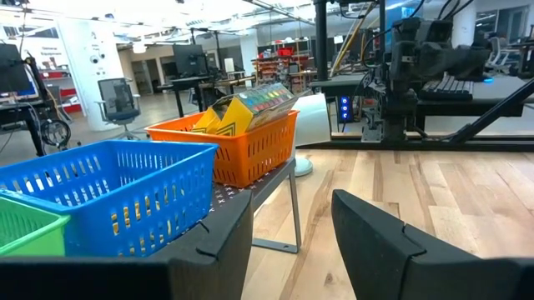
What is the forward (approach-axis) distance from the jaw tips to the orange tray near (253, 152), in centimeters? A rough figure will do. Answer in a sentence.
Along the gripper's pointing direction, the orange tray near (253, 152) lies ahead of the fingertips by 15 centimeters.

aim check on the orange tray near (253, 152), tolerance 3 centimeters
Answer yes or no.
no

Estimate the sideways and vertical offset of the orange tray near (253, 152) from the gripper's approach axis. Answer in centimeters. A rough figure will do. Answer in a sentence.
The gripper should go 3 centimeters to the left and 3 centimeters down.

